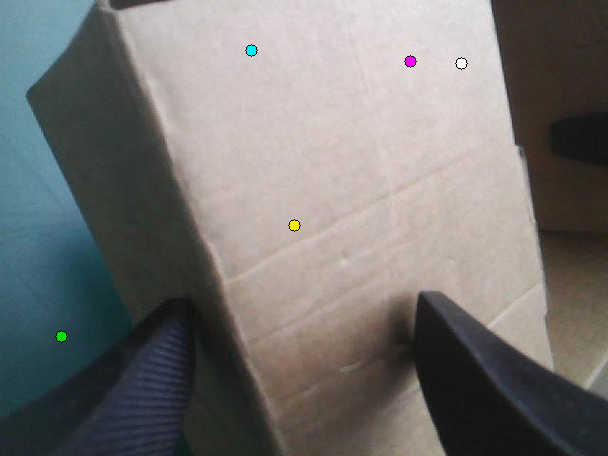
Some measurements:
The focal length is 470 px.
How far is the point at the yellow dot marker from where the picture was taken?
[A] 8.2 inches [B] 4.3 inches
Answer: B
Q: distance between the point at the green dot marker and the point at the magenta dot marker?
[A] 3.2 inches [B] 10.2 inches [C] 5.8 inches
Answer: B
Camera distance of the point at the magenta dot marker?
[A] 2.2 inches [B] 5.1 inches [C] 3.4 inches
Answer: B
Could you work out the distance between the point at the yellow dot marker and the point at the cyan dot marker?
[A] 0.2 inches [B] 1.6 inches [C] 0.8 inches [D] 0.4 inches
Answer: B
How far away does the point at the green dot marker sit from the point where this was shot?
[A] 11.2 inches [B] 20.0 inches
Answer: A
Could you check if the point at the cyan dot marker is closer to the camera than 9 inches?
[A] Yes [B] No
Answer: A
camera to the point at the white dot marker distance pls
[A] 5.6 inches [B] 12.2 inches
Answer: A
